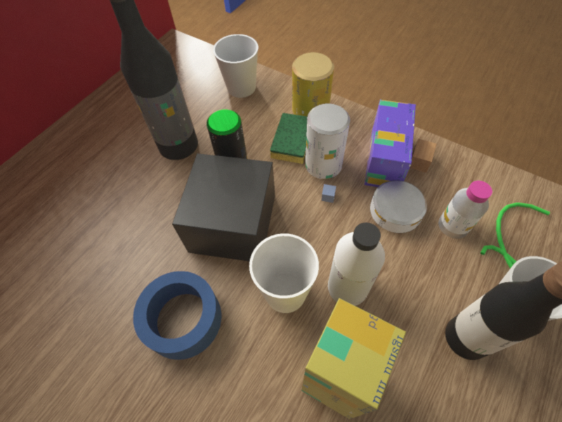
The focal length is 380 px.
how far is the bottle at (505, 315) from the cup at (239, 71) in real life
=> 23.0 inches.
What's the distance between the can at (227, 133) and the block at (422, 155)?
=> 13.4 inches.
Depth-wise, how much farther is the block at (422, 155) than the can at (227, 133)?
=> 3.8 inches.
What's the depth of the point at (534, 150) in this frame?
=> 61.6 inches.
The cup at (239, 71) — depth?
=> 28.2 inches.
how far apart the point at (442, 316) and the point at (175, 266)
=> 16.0 inches.
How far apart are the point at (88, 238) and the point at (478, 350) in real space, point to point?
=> 23.6 inches.
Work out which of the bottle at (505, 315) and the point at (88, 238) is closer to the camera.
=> The bottle at (505, 315).
